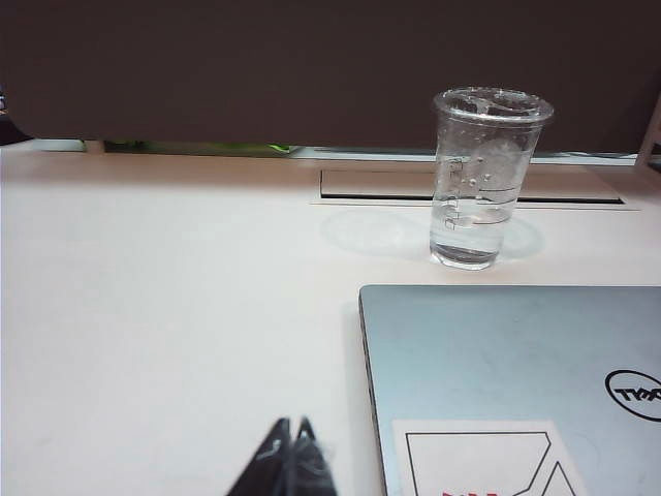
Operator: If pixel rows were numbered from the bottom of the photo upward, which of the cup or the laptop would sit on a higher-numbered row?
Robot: the cup
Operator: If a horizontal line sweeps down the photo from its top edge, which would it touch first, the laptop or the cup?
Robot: the cup
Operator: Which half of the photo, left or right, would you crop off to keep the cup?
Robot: left
